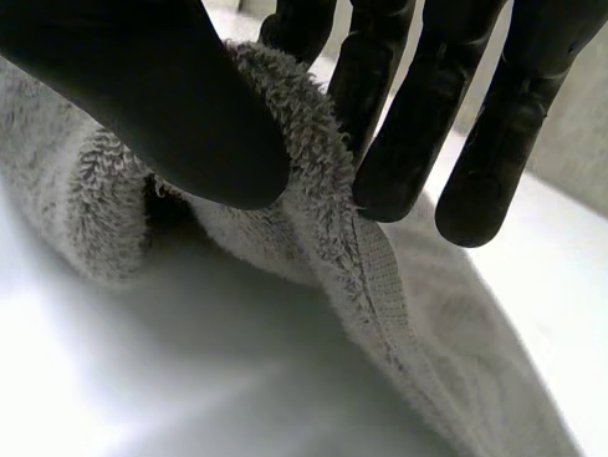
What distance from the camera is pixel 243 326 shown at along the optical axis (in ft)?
0.77

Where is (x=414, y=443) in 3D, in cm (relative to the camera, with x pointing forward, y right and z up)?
(21.0, 4.8, -9.3)

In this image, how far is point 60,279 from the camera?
8.84 inches

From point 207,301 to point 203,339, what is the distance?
2.4 centimetres

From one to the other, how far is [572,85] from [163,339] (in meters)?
0.59

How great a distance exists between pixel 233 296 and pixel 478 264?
0.22 m

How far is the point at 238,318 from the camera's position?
0.24 m

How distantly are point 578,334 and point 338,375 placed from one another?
0.708 feet

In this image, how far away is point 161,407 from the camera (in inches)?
7.48

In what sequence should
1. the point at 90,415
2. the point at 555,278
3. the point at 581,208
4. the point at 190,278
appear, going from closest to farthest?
the point at 90,415
the point at 190,278
the point at 555,278
the point at 581,208

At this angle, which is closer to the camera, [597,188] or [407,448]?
[407,448]

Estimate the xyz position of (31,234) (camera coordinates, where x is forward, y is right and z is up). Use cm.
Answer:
(24.1, -13.3, -0.3)

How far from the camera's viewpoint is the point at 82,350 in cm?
20.0

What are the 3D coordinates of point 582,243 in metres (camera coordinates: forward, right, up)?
(0.499, 0.289, -0.016)

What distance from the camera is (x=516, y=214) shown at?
0.51m

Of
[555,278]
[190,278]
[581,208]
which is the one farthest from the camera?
[581,208]

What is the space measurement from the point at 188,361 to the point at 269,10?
2.723 feet

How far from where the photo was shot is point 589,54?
572mm

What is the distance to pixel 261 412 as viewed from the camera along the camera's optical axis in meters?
0.20

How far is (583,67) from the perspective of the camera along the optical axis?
1.902ft

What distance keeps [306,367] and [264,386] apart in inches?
0.93

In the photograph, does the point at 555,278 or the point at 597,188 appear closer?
the point at 555,278

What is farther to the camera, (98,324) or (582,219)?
(582,219)
